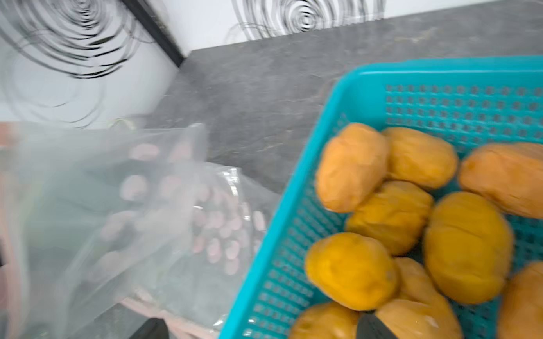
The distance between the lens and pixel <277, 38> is 59.8 cm.
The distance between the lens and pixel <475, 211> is 22.3 cm.
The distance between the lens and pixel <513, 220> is 25.8 cm.
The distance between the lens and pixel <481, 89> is 24.3 cm.
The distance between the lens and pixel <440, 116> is 28.0 cm.
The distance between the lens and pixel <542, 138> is 24.3 cm.
